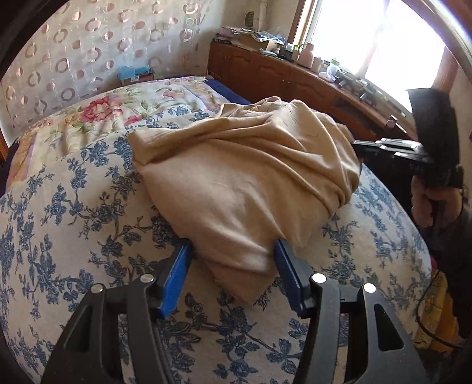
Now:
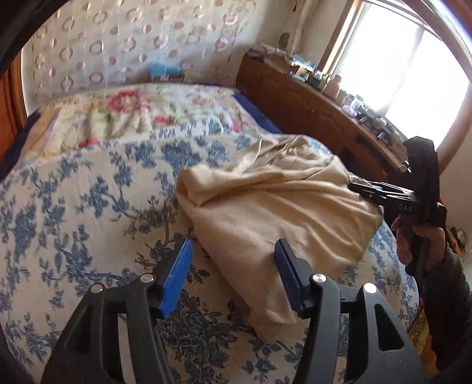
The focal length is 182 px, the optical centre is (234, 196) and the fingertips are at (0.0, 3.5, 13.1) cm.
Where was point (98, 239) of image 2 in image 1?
[60, 245]
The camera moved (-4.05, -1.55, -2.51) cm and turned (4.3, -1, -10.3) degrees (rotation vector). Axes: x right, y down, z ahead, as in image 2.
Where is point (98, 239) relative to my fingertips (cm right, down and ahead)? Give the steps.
Match in image 1: (60, 245)
Lens distortion: too large to triangulate
Depth by eye ≈ 12.6 cm
Right of the camera ≈ -12.1 cm
Down from the camera ≈ 3.9 cm
From the fingertips = (right, down, depth) − fingertips = (-12.1, 3.9, 12.6) − (0.0, 3.5, 13.1) = (-12.1, 0.4, -0.5) cm
Between the fingers? no
